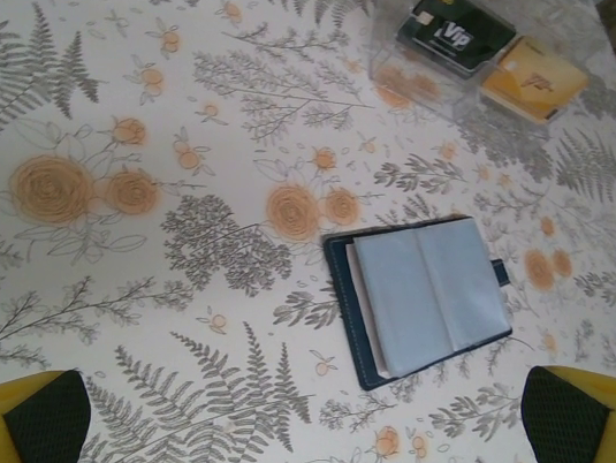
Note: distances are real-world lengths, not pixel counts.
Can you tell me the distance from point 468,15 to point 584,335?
312 millimetres

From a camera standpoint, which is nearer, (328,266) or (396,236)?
(328,266)

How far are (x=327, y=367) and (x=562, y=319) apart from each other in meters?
0.26

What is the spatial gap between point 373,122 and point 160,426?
0.901ft

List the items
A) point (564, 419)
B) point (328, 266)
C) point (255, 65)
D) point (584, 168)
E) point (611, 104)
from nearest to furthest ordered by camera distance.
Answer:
point (564, 419)
point (328, 266)
point (255, 65)
point (584, 168)
point (611, 104)

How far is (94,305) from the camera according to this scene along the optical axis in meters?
0.23

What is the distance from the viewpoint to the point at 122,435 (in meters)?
0.22

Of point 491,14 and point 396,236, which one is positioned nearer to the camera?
point 396,236

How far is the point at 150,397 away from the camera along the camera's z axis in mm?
231

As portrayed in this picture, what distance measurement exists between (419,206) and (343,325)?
0.423 ft

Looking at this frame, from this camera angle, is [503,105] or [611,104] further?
[611,104]

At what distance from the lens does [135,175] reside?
0.26 metres

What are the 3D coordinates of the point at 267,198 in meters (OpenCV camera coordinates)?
(-0.027, -0.022, 0.302)

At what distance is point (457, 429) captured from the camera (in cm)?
32.3

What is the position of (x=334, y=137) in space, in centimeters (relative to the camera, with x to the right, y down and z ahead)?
(2.0, -7.3, 34.9)

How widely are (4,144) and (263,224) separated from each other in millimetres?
152

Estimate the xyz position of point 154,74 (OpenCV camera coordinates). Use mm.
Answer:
(-100, -103, 288)

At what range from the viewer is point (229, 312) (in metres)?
0.27

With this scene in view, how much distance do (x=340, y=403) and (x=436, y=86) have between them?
29.6cm

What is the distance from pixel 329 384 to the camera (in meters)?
0.28

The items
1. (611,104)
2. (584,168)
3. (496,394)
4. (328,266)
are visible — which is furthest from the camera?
(611,104)

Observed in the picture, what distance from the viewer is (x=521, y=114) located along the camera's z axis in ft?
1.46

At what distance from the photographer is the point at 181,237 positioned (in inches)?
10.42
